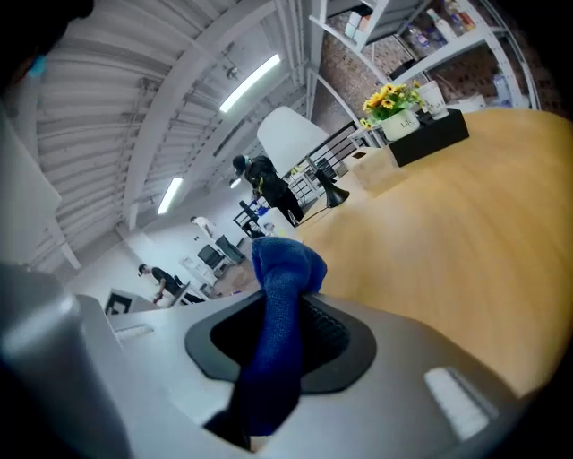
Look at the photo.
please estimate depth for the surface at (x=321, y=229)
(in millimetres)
399 millimetres
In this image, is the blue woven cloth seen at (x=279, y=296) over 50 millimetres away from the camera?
yes
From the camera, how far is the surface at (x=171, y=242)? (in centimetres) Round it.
320 centimetres
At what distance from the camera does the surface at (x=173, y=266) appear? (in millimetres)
2971 millimetres
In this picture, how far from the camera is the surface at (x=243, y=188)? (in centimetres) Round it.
494 centimetres
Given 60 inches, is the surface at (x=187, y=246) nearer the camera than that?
no
